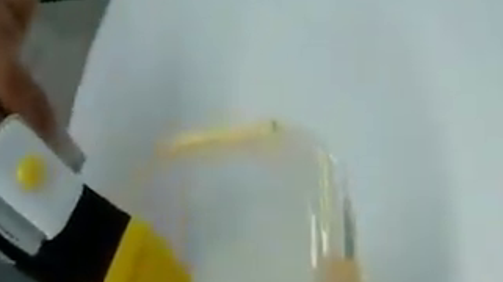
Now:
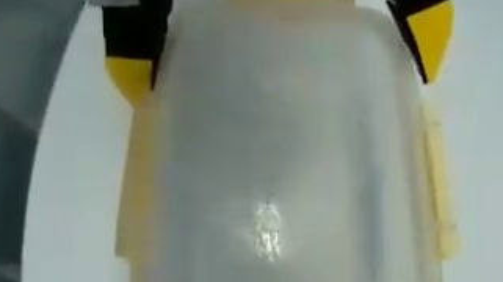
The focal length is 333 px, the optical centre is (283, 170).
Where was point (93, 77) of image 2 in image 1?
[109, 52]
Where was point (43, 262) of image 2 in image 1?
hidden
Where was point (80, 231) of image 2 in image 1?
[94, 140]
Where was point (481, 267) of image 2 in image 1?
[378, 137]
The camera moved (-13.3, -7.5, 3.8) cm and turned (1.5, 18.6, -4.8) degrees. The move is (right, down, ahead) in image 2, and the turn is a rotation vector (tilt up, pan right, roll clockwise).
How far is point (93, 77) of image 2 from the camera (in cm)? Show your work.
Same point in image 1: (109, 52)
Lens distortion: too large to triangulate
Depth by eye ≈ 19.7 cm
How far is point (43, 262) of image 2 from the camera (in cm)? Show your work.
Same point in image 1: hidden, so can't triangulate
Depth by eye ≈ 15.6 cm
